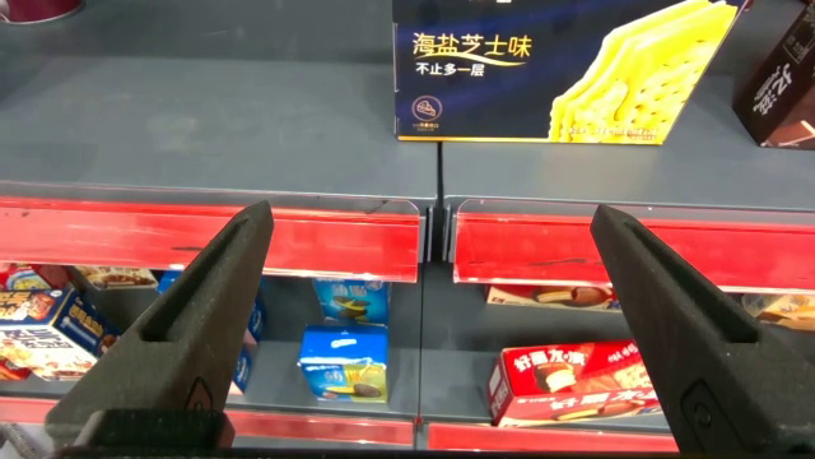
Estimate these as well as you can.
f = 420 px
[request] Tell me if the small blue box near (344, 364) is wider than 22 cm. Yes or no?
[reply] No
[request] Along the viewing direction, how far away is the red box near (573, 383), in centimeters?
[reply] In camera coordinates, the red box near (573, 383) has a depth of 46.3 cm.
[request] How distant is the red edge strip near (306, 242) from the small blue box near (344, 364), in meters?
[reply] The distance from the small blue box near (344, 364) to the red edge strip near (306, 242) is 0.261 m.
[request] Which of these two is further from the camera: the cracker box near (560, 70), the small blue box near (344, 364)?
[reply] Seen from the camera, of the cracker box near (560, 70) and the small blue box near (344, 364) the further one is the small blue box.
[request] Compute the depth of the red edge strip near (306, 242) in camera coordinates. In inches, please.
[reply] The red edge strip near (306, 242) sits 9.4 in from the camera.
